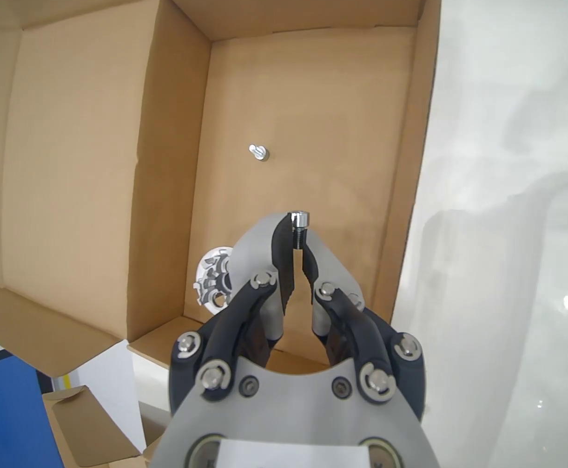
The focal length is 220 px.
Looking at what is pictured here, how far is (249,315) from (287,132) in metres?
0.172

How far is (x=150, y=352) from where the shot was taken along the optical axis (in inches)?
7.47

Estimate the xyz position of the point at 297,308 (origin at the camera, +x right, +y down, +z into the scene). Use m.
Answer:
(0.014, 0.073, 0.220)

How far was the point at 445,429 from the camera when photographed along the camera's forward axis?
0.180 meters

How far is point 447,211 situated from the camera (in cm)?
16.8

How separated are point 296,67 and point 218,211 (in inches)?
5.98

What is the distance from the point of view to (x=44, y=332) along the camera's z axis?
7.61 inches

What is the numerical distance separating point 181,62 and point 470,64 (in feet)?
0.780

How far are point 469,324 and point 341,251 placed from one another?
117 millimetres

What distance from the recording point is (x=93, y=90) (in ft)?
0.577

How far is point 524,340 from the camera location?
15.8 centimetres

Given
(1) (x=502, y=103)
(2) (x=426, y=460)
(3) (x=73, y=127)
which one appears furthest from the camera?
(3) (x=73, y=127)

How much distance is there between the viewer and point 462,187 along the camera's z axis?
0.537ft

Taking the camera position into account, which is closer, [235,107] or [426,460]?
[426,460]

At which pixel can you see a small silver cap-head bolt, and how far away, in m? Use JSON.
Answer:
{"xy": [300, 218], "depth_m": 0.123}

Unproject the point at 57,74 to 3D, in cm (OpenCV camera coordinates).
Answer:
(-20.7, -14.5, 18.3)

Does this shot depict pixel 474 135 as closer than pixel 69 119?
Yes

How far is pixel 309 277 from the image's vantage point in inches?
4.37
